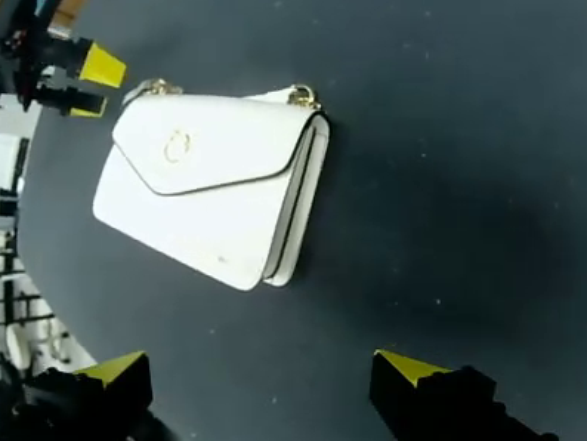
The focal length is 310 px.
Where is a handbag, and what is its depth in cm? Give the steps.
Location: (209, 179)
Endpoints: (186, 264), (230, 98)
Apparent size = √((230 − 186)² + (264 − 98)²) = 172 px
Real size ≈ 13.1 cm
Distance = focal length × real size / apparent size = 310 × 13.1 / 172 = 23.6 cm
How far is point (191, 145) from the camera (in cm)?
22.8
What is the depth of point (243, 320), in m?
0.27
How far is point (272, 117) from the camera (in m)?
0.20
